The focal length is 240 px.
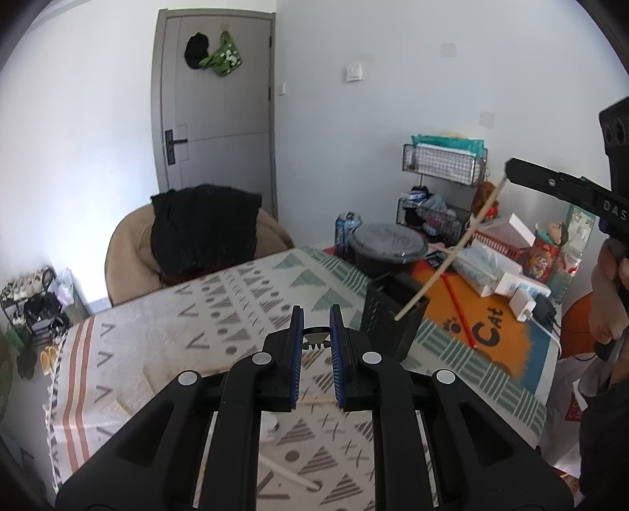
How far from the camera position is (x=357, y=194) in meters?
1.18

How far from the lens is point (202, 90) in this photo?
120.9 cm

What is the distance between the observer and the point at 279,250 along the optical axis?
2.173 ft

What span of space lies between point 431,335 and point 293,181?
146.6 cm

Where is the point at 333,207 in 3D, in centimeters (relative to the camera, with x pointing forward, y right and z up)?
(136.7, 10.6, 25.2)

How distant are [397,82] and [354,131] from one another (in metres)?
0.34

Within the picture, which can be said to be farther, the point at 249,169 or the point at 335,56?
the point at 249,169

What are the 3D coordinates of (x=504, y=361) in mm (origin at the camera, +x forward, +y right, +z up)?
(301, 340, -196)

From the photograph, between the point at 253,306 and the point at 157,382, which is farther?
the point at 253,306

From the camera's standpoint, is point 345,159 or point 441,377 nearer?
point 441,377

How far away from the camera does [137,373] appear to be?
268 millimetres

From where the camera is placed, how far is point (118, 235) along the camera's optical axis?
1.493ft

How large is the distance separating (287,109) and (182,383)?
1.71m

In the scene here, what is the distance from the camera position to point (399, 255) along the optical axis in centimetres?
42.2

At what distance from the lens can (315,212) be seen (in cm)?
153.0

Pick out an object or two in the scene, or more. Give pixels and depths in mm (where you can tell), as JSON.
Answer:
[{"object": "wooden chopstick", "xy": [453, 251]}, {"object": "white straw", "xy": [291, 473]}, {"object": "black lidded bowl", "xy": [387, 245], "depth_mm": 453}, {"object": "red straw", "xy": [457, 307], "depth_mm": 439}, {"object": "black mesh utensil holder", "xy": [390, 313]}, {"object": "patterned tablecloth", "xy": [176, 334], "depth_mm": 353}]

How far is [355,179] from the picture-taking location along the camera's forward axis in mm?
1157

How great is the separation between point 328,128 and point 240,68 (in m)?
0.85
